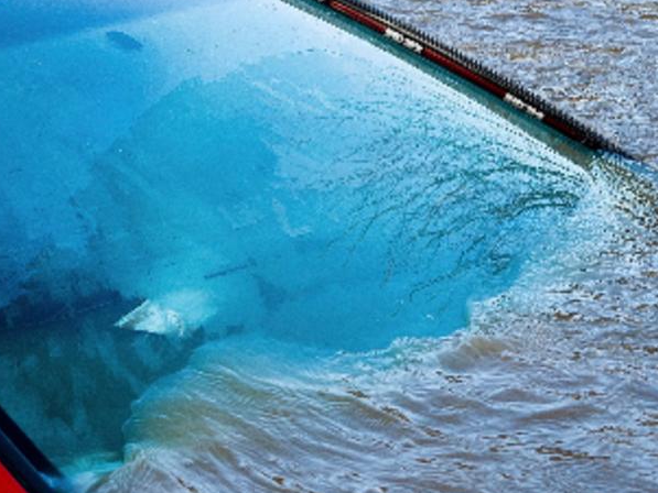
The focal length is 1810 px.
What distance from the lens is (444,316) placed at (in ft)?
10.8

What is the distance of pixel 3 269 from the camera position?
282cm

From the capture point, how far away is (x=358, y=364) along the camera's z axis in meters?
3.13

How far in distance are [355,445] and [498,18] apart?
231 inches

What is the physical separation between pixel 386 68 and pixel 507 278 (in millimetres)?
629

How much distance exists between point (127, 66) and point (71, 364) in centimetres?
72

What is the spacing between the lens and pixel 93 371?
2813mm

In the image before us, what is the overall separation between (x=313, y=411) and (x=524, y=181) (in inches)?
38.5

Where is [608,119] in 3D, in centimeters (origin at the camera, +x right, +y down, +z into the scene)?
(90, -42, 608)

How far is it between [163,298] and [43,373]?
30 centimetres

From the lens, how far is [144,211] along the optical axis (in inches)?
121

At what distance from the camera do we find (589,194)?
13.0 ft

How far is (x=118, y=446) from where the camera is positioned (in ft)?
9.09

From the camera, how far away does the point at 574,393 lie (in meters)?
3.29

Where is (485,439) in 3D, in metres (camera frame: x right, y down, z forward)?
(0.25, 0.31, 3.06)

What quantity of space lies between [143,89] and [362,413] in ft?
2.33

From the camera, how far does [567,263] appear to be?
12.0 feet

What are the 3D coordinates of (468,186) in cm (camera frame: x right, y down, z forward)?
(27, -12, 365)
